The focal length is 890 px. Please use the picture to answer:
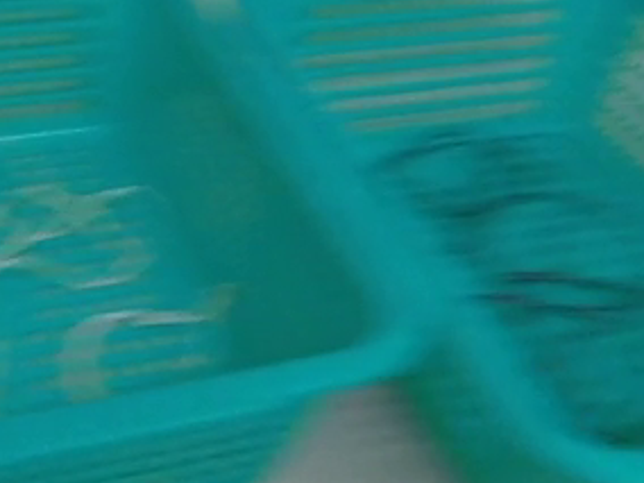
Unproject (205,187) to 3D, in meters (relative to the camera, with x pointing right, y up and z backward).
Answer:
(-0.057, 0.026, -0.429)

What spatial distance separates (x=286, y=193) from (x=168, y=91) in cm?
14.4

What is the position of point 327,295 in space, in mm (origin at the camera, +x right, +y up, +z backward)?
(1, -20, -330)

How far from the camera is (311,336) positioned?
339mm

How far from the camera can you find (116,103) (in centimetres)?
53.0

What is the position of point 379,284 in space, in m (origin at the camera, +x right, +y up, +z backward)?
(0.018, -0.015, -0.304)

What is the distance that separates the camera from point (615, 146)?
0.56m

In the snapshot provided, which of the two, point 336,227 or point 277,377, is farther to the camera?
point 336,227

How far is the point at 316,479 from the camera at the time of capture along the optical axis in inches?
14.25

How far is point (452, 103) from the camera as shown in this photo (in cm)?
56.4

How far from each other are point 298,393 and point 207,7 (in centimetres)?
25.7

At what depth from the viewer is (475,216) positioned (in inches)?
20.15

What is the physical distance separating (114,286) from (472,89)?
0.26 m

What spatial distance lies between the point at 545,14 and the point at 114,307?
1.030ft

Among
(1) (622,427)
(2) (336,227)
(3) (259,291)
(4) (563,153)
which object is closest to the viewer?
(2) (336,227)

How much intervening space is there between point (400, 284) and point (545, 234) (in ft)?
0.73

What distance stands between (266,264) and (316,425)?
73 mm

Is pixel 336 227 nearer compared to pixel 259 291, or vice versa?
pixel 336 227

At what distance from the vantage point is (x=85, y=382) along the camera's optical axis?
0.38 metres

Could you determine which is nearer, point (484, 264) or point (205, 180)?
point (205, 180)

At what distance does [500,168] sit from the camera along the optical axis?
553 mm

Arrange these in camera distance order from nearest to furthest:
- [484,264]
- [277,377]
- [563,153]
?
[277,377], [484,264], [563,153]

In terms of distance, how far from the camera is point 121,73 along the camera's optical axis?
20.57 inches
